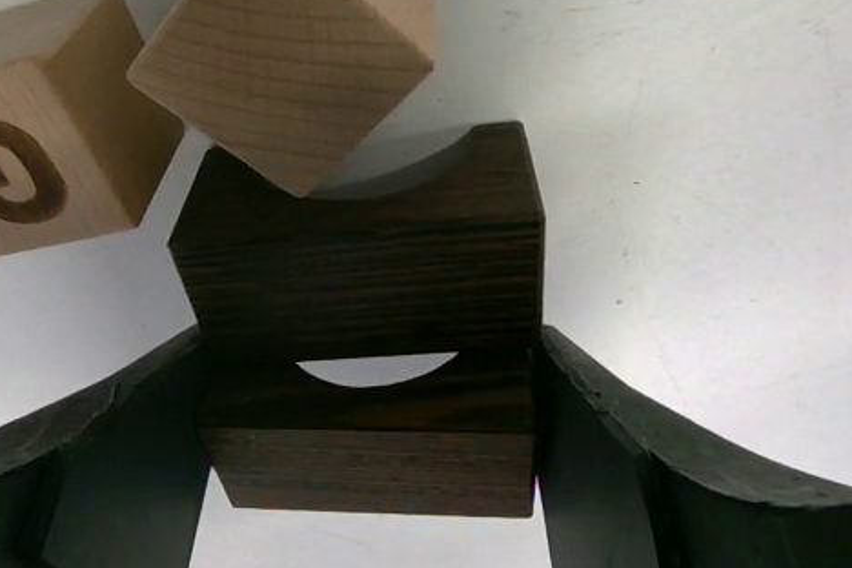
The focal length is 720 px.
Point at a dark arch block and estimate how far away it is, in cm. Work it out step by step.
Position in the image: (372, 443)
Edges: (202, 435), (532, 435)
Apparent span = 532 − 202 = 330 px
Actual span ≈ 5.6 cm
Distance from the camera = focal length × actual span / apparent span = 720 × 5.6 / 330 = 12.2 cm
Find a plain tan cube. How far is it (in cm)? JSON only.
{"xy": [286, 24], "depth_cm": 9.0}
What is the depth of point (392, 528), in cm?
22.0
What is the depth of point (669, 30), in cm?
11.9
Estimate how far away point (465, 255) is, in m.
0.11
